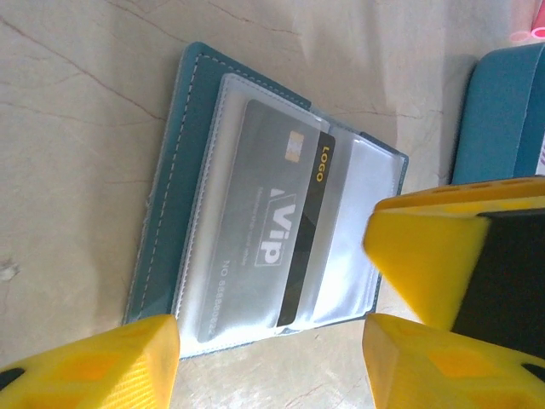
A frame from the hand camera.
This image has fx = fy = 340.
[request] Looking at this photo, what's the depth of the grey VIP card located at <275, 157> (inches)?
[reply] 4.8 in
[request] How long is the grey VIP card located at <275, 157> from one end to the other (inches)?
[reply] 3.2 in
